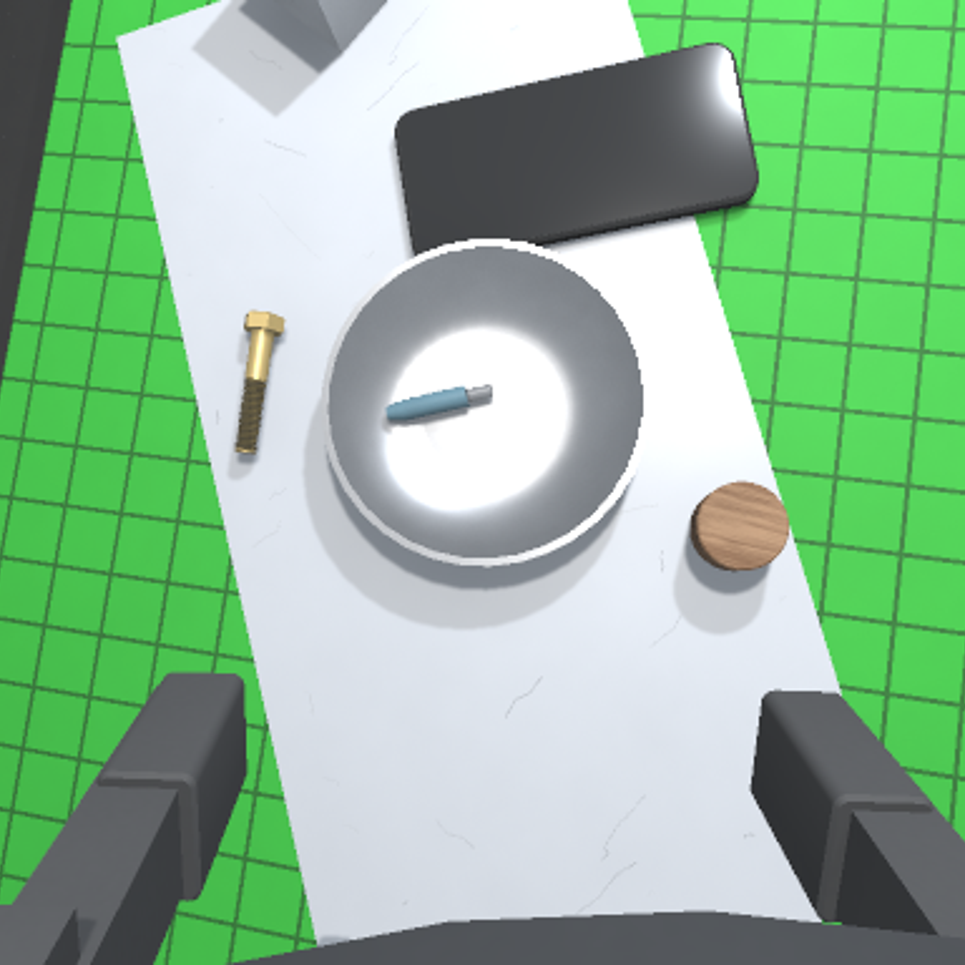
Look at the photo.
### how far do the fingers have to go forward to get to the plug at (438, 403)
Estimated 10.5 in.

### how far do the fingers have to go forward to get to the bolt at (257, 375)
Estimated 11.2 in.

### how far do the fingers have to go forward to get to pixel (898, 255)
Estimated 11.0 in.

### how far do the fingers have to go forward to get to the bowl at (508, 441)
Estimated 10.6 in.

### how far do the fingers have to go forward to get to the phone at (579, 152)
Estimated 11.9 in.

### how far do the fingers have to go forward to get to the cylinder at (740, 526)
Estimated 8.8 in.

